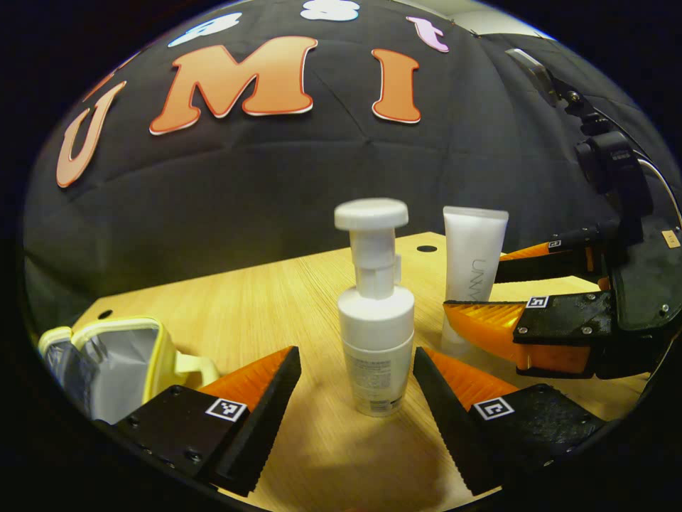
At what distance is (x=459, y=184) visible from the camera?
2.344 feet

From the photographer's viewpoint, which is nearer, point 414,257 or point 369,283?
point 369,283

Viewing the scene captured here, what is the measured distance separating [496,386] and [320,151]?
57.8cm

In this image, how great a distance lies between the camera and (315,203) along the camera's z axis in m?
0.559

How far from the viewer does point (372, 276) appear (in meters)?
0.108

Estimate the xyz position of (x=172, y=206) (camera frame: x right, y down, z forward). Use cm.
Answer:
(-39.3, -13.1, 40.9)

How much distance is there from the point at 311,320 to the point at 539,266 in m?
0.314

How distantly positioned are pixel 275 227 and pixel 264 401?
0.510 meters

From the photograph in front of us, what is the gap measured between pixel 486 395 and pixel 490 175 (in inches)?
31.90

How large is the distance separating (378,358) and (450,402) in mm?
53

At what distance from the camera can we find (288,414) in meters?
0.170

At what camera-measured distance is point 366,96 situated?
0.463 metres

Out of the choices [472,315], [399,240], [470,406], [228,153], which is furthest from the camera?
[399,240]

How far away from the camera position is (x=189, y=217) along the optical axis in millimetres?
442

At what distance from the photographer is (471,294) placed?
176mm

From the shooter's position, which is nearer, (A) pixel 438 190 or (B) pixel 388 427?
(B) pixel 388 427

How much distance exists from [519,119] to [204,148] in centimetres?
91.3

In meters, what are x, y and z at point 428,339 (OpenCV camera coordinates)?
(0.113, 0.125, 0.265)

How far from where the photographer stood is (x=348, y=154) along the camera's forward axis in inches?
20.73

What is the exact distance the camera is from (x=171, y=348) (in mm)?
171

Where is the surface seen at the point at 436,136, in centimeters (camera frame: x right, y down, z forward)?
(30.1, -44.5, 59.6)

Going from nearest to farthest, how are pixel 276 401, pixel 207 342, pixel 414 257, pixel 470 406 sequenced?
pixel 470 406
pixel 276 401
pixel 207 342
pixel 414 257

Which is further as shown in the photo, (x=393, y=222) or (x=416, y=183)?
(x=416, y=183)
